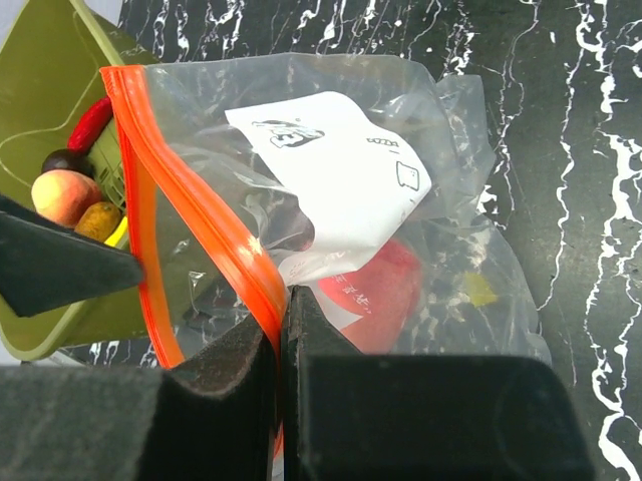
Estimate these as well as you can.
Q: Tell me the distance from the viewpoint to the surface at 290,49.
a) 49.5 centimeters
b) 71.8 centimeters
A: a
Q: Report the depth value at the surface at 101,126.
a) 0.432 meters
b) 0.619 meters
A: b
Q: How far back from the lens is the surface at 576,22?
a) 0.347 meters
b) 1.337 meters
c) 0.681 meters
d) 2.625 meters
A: a
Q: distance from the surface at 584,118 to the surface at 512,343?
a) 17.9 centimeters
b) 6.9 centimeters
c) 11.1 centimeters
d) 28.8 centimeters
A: a
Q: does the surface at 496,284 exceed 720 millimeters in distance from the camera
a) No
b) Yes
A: a
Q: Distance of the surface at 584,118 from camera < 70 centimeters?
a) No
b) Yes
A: b
